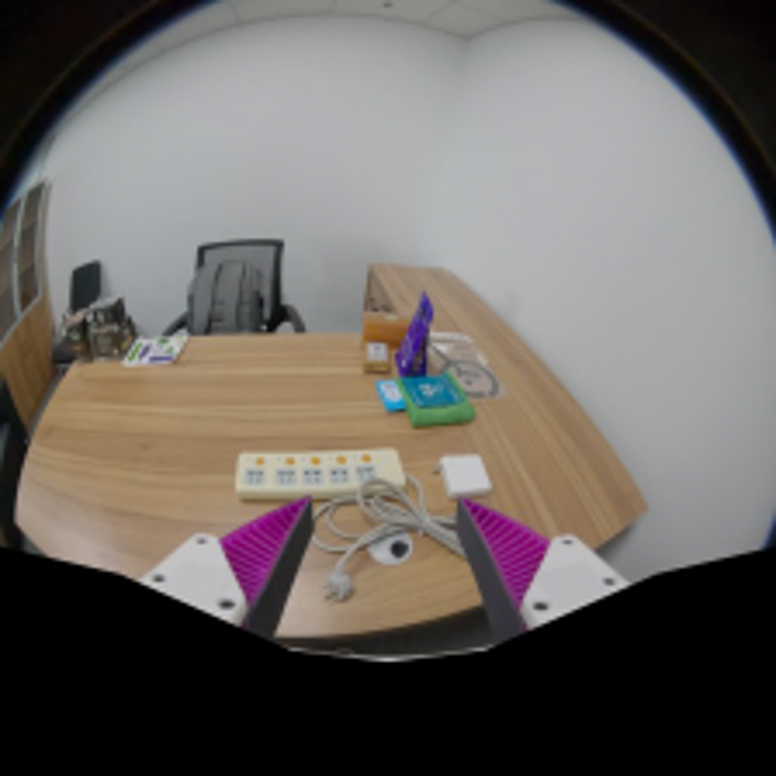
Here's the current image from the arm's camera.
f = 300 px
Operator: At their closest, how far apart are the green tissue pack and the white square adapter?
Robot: Roughly 4 inches
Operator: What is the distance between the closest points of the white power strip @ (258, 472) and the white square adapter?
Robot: Roughly 3 inches
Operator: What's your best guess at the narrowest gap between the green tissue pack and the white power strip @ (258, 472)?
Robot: Roughly 5 inches
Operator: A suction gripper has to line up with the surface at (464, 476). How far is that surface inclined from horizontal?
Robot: Roughly 4 degrees
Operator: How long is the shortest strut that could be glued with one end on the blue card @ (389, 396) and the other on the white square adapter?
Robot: Roughly 6 inches
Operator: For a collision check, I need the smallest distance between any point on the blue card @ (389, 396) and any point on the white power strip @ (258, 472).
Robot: Roughly 6 inches
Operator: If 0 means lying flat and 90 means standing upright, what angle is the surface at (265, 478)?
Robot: Roughly 2 degrees
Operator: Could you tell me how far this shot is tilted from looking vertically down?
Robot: Roughly 52 degrees
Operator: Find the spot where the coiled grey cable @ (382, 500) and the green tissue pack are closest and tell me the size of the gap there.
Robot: Roughly 6 inches
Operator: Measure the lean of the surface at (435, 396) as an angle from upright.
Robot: Roughly 87 degrees
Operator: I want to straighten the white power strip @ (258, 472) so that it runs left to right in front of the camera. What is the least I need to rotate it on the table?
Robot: Roughly 11 degrees
